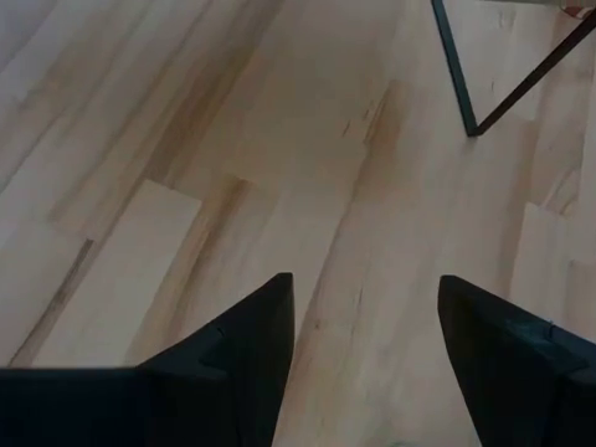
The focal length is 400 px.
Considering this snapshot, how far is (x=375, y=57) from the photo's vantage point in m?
0.339

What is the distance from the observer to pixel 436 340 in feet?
0.889

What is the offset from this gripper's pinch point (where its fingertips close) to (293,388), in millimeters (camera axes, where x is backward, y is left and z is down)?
(-144, 23, 83)

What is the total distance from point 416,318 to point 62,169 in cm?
25.8

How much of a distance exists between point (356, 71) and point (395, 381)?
24.3 cm

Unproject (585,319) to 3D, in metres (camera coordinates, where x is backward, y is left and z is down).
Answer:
(-0.288, -0.223, 0.075)

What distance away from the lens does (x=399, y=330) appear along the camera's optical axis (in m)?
0.270

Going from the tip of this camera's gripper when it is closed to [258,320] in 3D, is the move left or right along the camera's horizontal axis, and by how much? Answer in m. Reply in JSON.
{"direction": "left", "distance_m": 0.028}

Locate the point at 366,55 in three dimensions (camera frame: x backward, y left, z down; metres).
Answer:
(-0.339, -0.059, -0.143)

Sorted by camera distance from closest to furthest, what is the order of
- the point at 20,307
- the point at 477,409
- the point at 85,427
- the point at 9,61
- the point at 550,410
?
1. the point at 85,427
2. the point at 550,410
3. the point at 477,409
4. the point at 20,307
5. the point at 9,61

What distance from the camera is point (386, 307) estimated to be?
0.274m

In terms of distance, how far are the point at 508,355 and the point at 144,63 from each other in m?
0.318

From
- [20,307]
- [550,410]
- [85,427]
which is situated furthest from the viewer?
[20,307]

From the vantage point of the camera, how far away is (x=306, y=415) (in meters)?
0.248

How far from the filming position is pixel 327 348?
262mm

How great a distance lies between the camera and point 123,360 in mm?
247

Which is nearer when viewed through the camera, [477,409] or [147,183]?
[477,409]

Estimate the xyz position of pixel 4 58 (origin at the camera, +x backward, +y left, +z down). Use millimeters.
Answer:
(-298, 202, -114)

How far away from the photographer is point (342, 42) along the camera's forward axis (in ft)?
1.113

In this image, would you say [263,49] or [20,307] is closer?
[20,307]

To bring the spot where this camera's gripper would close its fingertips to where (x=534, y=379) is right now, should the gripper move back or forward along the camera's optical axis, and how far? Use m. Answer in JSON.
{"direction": "back", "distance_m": 0.046}

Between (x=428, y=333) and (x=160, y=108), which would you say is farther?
(x=160, y=108)

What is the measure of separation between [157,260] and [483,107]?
0.952ft

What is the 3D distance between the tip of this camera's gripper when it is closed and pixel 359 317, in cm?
16.9

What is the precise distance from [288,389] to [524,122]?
0.297 meters

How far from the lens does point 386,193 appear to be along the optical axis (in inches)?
11.85

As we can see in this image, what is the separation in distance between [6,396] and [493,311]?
78mm
